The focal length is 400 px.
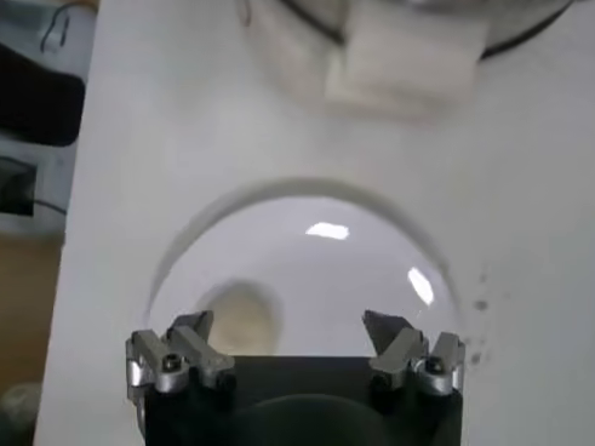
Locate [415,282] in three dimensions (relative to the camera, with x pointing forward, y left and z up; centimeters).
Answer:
(40.7, -11.6, -6.0)

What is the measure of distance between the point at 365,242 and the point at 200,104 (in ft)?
0.729

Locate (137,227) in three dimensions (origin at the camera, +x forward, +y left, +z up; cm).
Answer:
(39.9, 16.4, -0.4)

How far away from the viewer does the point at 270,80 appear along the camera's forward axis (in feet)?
1.398

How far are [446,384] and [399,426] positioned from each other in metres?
0.030

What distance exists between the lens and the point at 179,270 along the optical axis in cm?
37.8

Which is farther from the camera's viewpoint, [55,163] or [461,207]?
[55,163]

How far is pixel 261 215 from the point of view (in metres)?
0.395

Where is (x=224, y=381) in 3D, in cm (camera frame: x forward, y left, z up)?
(14.3, 2.7, -5.7)

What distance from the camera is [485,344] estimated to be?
1.417 ft

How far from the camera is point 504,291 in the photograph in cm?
43.9

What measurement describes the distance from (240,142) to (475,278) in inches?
11.27

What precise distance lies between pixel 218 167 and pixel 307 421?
0.321 metres

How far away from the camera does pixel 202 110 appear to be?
0.416m

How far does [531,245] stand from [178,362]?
16.73 inches

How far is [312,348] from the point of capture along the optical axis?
0.407m

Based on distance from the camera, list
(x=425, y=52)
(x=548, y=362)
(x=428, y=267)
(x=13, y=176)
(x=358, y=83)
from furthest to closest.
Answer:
(x=13, y=176), (x=548, y=362), (x=428, y=267), (x=358, y=83), (x=425, y=52)

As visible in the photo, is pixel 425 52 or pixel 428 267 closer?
pixel 425 52

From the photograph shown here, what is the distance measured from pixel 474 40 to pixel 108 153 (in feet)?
1.117

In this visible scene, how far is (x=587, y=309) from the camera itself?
45.1cm

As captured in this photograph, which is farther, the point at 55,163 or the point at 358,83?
the point at 55,163

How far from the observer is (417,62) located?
0.244 metres

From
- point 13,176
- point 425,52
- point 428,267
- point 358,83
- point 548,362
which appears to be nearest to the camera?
point 425,52
